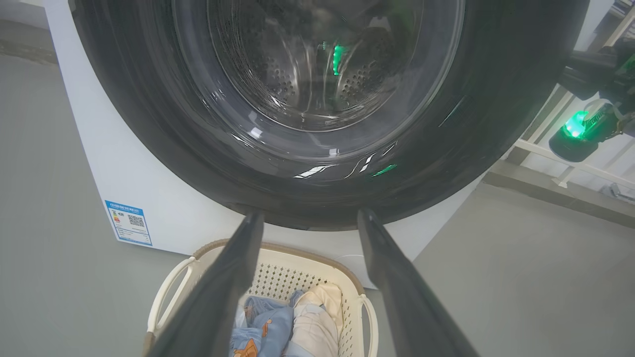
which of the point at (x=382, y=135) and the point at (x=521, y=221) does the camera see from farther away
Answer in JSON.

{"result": "point at (x=521, y=221)"}

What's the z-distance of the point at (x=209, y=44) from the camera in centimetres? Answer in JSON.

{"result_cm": 29.6}

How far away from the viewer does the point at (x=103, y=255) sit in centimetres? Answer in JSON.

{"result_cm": 48.2}

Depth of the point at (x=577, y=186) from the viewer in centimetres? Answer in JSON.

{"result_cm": 146.9}

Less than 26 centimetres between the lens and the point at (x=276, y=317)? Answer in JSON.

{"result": false}

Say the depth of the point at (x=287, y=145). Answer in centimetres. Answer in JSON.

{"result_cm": 36.7}

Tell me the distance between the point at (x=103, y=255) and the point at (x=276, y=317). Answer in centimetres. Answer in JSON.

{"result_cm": 38.1}

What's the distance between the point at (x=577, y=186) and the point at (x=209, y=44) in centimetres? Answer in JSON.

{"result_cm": 214.0}

